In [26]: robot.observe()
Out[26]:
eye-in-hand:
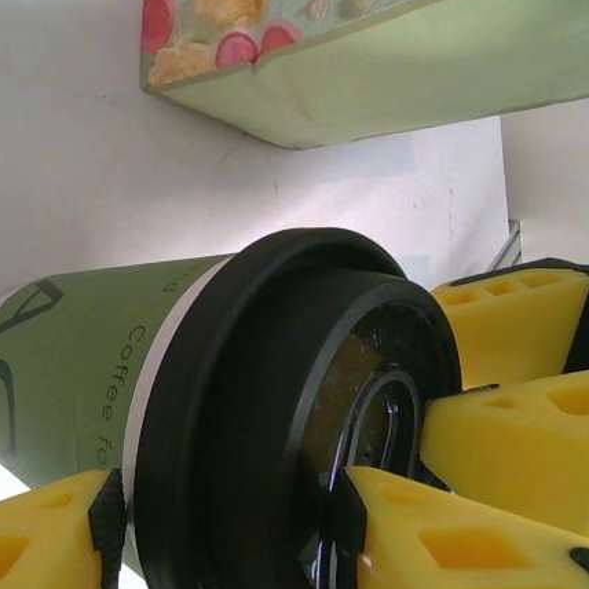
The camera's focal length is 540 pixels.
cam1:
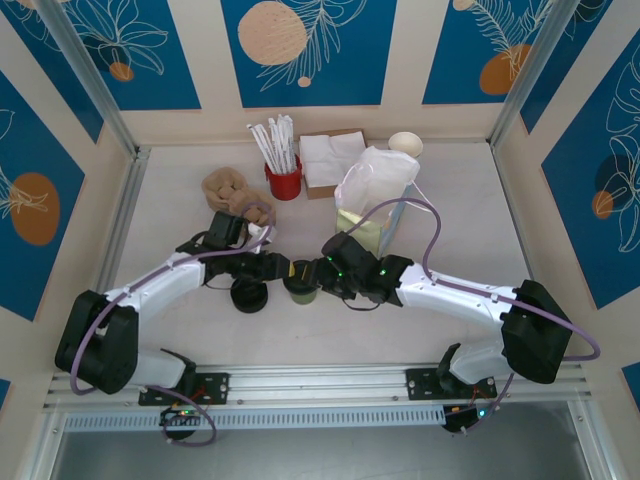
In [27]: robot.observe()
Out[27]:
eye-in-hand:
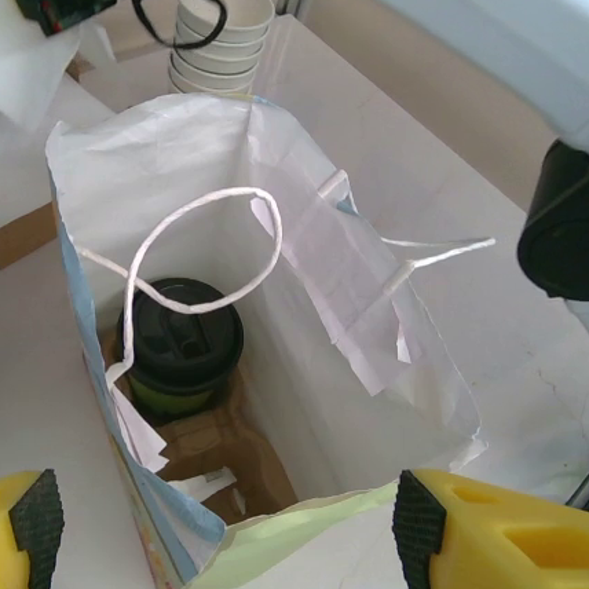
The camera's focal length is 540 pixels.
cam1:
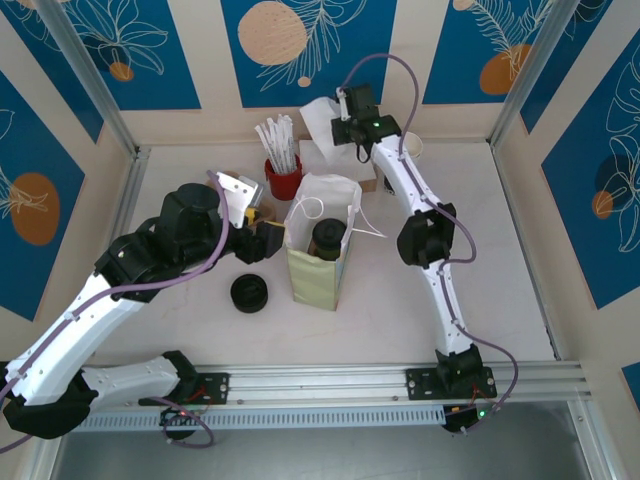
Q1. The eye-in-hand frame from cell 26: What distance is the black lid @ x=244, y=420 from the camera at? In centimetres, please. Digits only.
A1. 8.4

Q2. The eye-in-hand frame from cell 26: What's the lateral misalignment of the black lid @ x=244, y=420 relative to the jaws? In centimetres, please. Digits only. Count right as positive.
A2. 0.3

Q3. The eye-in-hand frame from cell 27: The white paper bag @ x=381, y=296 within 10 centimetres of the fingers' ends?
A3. No.

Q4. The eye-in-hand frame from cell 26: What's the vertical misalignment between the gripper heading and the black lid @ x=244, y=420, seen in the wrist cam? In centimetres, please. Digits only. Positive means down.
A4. -1.8

